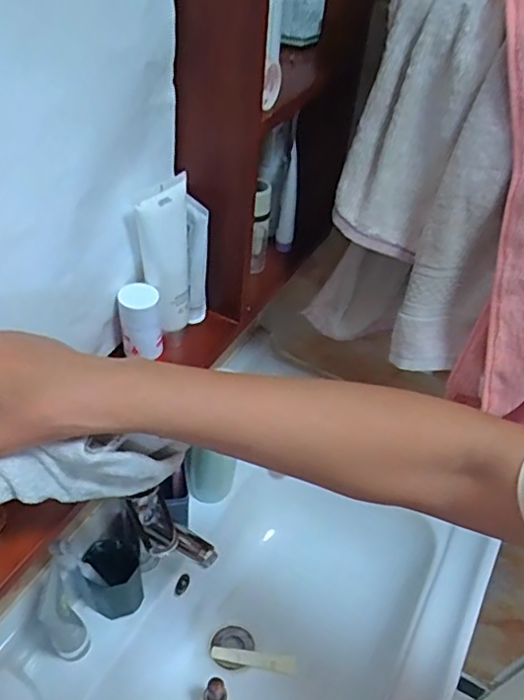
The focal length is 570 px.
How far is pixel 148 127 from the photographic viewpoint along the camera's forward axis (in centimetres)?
48.9

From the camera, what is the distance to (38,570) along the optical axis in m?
0.61

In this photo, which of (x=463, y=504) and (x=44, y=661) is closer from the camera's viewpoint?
(x=463, y=504)

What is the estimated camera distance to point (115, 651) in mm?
648

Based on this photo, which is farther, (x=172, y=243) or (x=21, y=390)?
(x=172, y=243)

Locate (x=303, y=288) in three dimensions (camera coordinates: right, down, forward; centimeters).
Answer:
(6.1, -8.2, 86.5)

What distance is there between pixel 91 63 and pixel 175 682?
2.213 feet

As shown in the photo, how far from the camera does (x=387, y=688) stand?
2.373ft

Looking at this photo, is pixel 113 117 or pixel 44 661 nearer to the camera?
pixel 113 117

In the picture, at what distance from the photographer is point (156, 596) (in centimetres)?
67.9

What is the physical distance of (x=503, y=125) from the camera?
0.49 m

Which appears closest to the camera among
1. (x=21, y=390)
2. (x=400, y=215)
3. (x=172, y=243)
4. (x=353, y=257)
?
(x=21, y=390)

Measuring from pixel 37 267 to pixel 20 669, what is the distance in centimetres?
44.1

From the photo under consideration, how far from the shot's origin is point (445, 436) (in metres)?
0.34

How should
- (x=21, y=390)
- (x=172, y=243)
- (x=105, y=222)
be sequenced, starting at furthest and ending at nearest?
1. (x=172, y=243)
2. (x=105, y=222)
3. (x=21, y=390)

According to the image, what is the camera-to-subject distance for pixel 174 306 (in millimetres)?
557

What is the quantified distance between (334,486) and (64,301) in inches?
10.23

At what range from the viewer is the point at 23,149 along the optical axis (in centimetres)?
39.0

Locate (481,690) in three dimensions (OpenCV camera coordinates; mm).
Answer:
(518, 803, 1228)

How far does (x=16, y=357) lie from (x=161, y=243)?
0.22 meters

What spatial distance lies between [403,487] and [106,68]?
0.34 meters

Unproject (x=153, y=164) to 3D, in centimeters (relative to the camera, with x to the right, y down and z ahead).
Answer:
(-9.0, -14.9, 51.0)

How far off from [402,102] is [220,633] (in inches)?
26.55
